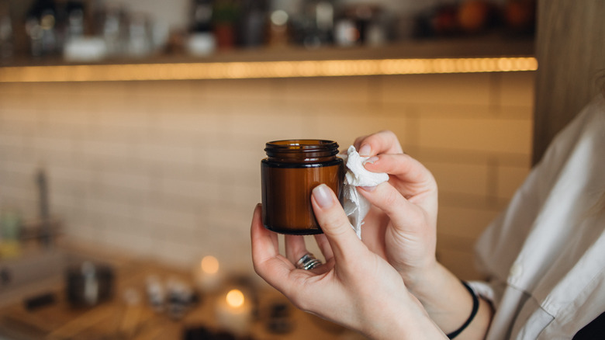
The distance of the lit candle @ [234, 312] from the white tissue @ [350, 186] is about 0.552m.
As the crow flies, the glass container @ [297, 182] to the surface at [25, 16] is 1.191m.
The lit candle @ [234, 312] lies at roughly 1.012m from the camera.
